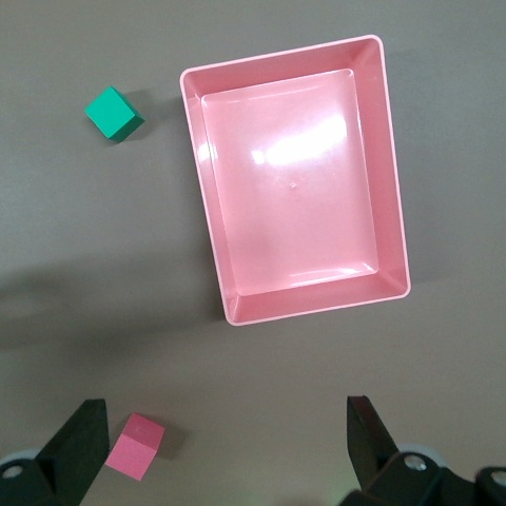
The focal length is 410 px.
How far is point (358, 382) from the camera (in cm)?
65.4
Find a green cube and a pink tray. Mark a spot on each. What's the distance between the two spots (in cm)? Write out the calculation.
Green cube: at (110, 111), depth ≈ 53.4 cm
Pink tray: at (290, 127), depth ≈ 58.2 cm
Difference across the image ≈ 24.1 cm
Depth difference = 58.2 − 53.4 = 4.8 cm
Total distance = √(difference across the image² + depth difference²) = √(24.1² + 4.8²) = 24.6 cm
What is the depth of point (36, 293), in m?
0.628
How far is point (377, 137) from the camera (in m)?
0.528
